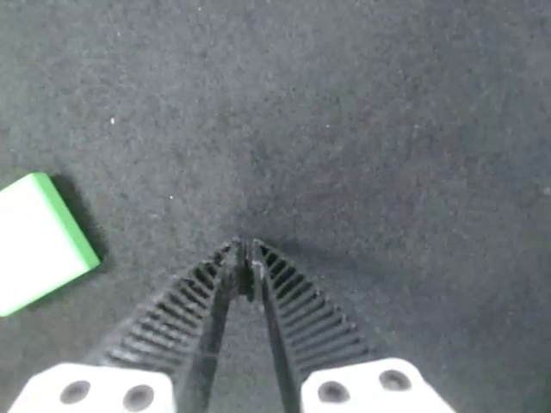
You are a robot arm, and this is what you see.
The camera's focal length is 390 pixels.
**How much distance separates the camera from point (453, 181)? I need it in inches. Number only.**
4.8

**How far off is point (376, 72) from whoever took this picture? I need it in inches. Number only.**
4.8

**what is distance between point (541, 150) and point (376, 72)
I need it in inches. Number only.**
2.2

